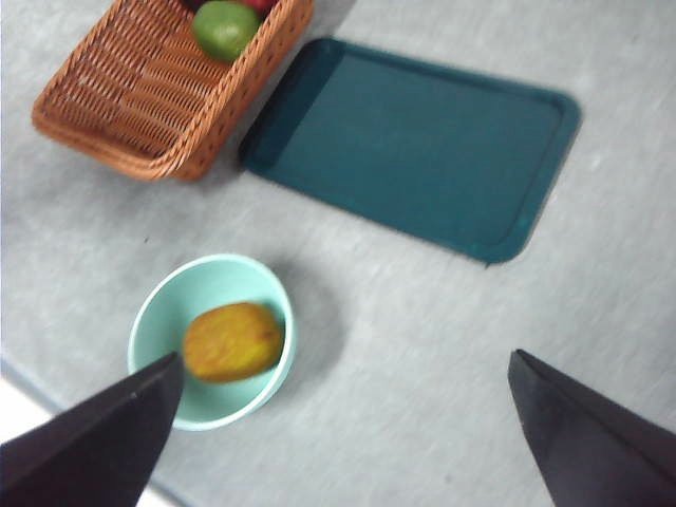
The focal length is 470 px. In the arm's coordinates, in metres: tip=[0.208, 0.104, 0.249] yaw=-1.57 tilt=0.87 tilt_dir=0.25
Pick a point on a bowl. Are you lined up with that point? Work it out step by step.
Bowl: at (174, 318)
Going straight down, the gripper lands at: (436, 446)
Gap right in the image ~ -0.189 m
Gap up in the image ~ 0.089 m
Image right, in the arm's axes = (cos(yaw), sin(yaw)) = (cos(-1.57), sin(-1.57)) = (0.001, -1.000)
Image up, in the arm's axes = (-sin(yaw), cos(yaw)) = (1.000, 0.001)
Move = gap right * image right + gap up * image up = -0.189 * (0.001, -1.000) + 0.089 * (1.000, 0.001) = (0.089, 0.189) m
Goal = tip + move = (0.208, 0.104) + (0.089, 0.189) = (0.297, 0.293) m
Length of the move = sqrt(0.089**2 + 0.189**2) = 0.209 m
Lined up (within 0.02 m)? 0.209 >= 0.02, so no
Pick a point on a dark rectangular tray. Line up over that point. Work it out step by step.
Dark rectangular tray: at (412, 144)
Going straight down, the gripper lands at: (436, 446)
Gap right in the image ~ -0.001 m
Gap up in the image ~ 0.240 m
Image right, in the arm's axes = (cos(yaw), sin(yaw)) = (cos(-1.57), sin(-1.57)) = (0.001, -1.000)
Image up, in the arm's axes = (-sin(yaw), cos(yaw)) = (1.000, 0.001)
Move = gap right * image right + gap up * image up = -0.001 * (0.001, -1.000) + 0.240 * (1.000, 0.001) = (0.240, 0.001) m
Goal = tip + move = (0.208, 0.104) + (0.240, 0.001) = (0.448, 0.105) m
Length of the move = sqrt(0.240**2 + 0.001**2) = 0.240 m
Lined up before moving (within 0.02 m)? 0.240 >= 0.02, so no
